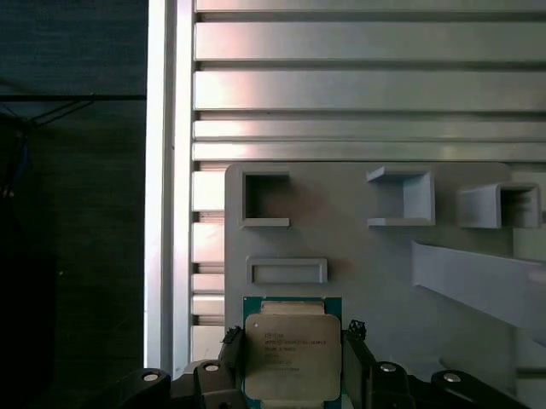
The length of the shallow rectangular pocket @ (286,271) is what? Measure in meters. It's about 0.056 meters long.
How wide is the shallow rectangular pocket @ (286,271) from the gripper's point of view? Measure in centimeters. 1.9 centimeters or so.
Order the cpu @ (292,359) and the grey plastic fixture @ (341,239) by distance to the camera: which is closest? The cpu is the nearer one.
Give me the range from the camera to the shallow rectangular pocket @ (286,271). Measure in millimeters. Close to 244 millimeters.
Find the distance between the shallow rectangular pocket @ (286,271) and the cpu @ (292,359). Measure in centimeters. That's roughly 9.6 centimeters.
